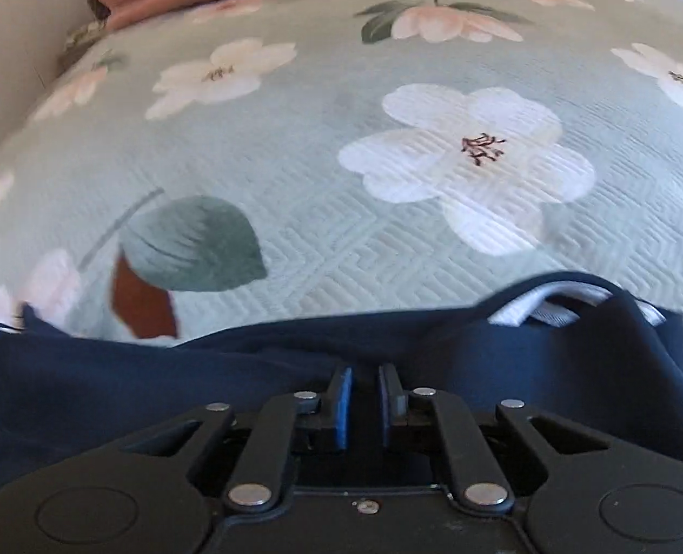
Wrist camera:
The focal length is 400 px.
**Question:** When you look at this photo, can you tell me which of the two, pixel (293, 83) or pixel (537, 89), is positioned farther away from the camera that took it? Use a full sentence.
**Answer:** Comparing how far pixel (293, 83) and pixel (537, 89) are from the camera, the farther is pixel (293, 83).

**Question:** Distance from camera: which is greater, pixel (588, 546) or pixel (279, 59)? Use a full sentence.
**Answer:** Depth comparison of pixel (588, 546) and pixel (279, 59): the farther is pixel (279, 59).

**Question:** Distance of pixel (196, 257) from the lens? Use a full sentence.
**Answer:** The z-distance from the camera to pixel (196, 257) is 27.8 centimeters.

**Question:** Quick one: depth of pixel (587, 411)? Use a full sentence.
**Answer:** The depth of pixel (587, 411) is 13.7 centimeters.

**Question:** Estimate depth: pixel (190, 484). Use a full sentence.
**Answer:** The estimated depth of pixel (190, 484) from the camera is 5.9 centimeters.

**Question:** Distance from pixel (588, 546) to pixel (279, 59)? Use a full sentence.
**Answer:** The straight-line distance between pixel (279, 59) and pixel (588, 546) is 52.6 centimeters.

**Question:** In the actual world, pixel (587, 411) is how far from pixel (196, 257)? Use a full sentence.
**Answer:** distance from pixel (587, 411) to pixel (196, 257) is roughly 25.9 centimeters

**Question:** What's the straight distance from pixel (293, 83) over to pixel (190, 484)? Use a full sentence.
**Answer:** As the crow flies, pixel (293, 83) to pixel (190, 484) is 42.3 centimeters.

